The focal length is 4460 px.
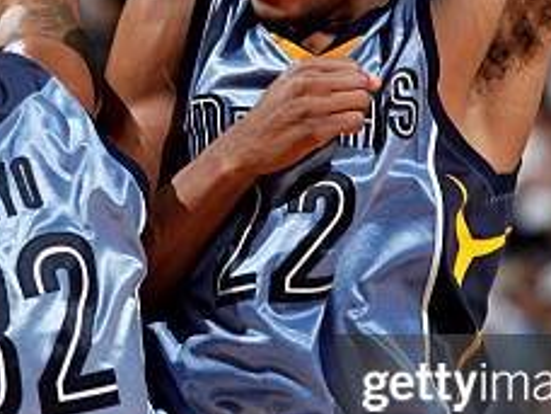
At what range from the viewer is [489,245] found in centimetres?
768

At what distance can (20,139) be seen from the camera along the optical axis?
7.11 metres

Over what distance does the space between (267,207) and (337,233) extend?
164 mm

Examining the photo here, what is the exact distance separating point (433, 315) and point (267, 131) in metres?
0.45

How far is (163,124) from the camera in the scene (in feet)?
26.0

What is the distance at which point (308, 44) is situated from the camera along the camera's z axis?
305 inches

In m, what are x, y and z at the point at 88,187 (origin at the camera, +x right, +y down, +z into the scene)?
(-0.30, -0.03, 7.12)

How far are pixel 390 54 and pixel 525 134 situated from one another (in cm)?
31

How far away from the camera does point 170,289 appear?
25.2ft

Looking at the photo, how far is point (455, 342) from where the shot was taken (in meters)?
7.64

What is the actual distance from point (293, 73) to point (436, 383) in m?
0.58

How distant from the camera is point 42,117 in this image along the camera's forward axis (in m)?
7.19

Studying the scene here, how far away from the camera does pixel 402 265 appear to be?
295 inches

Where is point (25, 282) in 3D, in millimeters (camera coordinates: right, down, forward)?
(-389, 117, 6944)

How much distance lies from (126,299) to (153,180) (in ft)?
2.41

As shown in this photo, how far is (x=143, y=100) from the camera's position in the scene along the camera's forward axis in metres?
7.97

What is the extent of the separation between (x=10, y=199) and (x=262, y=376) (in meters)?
0.67

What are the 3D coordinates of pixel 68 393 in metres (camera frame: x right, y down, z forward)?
(-0.32, 0.29, 6.92)
